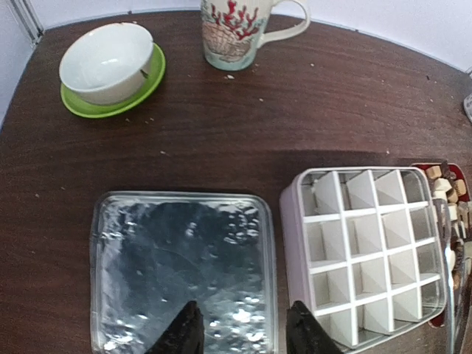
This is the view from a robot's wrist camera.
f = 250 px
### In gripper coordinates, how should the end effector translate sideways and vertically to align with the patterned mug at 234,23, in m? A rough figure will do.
You'd move 0.01 meters left and 0.15 meters up.

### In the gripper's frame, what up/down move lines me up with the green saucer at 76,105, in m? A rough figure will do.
Shift 0.07 meters up.

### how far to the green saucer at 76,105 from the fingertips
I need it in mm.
About 311 millimeters from the green saucer at 76,105.

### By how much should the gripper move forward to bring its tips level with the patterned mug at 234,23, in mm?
The patterned mug at 234,23: 231 millimeters.

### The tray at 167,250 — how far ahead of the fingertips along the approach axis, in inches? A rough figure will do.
5 inches.

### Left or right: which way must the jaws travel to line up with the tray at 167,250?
The tray at 167,250? left.

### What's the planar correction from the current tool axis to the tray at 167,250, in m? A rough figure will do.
The gripper should go 0.08 meters left and 0.07 meters down.

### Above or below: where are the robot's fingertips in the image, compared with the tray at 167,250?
In the image, the robot's fingertips are below the tray at 167,250.

